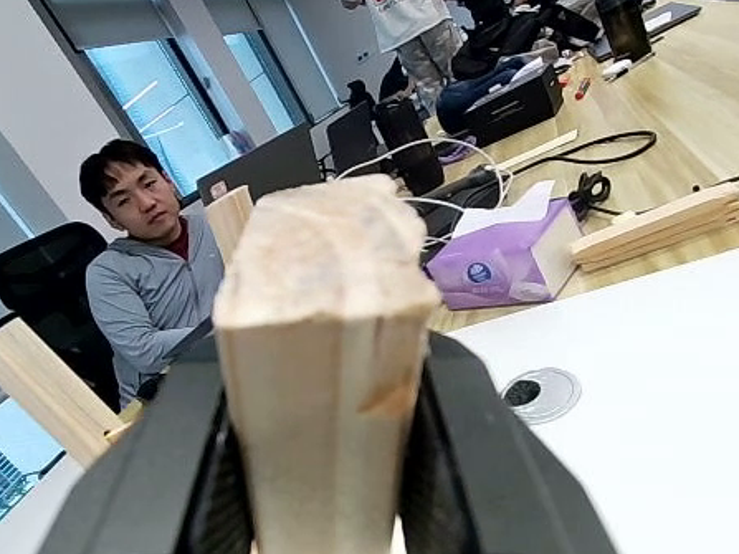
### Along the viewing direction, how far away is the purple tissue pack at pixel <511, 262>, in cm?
Estimated at 48.5 cm.

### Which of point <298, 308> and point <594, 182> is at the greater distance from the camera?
Looks like point <594, 182>.

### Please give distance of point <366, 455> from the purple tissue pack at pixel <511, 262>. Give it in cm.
Just about 43.8 cm.

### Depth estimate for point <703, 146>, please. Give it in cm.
It's roughly 63.1 cm from the lens.

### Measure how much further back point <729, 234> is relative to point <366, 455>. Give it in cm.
37.5 cm behind.

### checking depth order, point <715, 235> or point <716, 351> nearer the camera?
Closer: point <716, 351>

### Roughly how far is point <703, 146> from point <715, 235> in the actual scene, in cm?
It's about 23.5 cm.

